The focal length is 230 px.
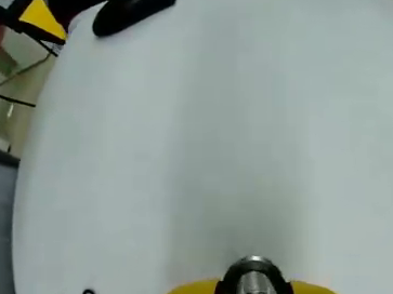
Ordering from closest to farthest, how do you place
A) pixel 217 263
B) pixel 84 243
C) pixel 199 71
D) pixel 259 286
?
pixel 259 286, pixel 217 263, pixel 84 243, pixel 199 71

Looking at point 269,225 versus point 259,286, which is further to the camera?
point 269,225

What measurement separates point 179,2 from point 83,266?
11.45 inches

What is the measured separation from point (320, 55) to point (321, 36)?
3.1 centimetres

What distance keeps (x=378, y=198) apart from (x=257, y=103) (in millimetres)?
115

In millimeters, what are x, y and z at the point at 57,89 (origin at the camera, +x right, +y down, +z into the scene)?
(-168, -74, 234)

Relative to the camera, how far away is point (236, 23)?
0.210 meters

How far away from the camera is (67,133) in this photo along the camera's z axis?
20.1 centimetres

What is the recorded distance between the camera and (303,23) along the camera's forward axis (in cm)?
19.7

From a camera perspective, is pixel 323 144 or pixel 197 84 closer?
pixel 323 144

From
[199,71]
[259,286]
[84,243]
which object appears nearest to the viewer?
[259,286]

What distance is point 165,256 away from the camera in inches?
5.50

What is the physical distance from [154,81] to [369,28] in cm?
24.2

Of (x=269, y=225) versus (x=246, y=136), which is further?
(x=246, y=136)

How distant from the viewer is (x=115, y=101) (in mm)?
199

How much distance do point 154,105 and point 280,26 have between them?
0.145 m

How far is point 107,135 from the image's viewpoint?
18.6 centimetres

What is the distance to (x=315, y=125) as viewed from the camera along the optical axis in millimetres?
152

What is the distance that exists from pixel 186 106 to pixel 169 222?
8.8 cm

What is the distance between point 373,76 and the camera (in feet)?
0.523

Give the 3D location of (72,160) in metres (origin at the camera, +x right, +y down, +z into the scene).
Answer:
(-0.114, 0.008, 0.187)

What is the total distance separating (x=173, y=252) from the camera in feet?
0.459

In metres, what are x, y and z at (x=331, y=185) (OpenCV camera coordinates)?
(0.089, 0.024, 0.134)
